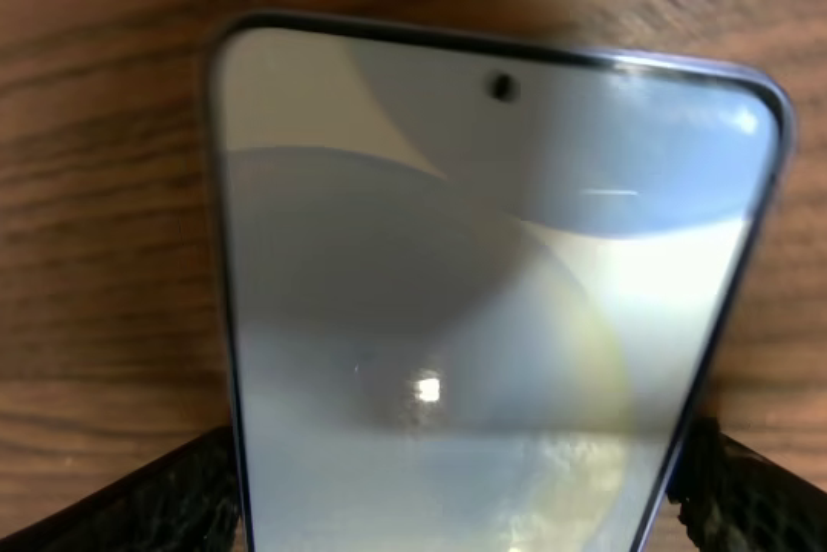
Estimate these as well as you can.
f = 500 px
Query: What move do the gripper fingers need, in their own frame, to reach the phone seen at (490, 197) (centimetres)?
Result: right 0.3 cm; up 5.3 cm; back 0.7 cm
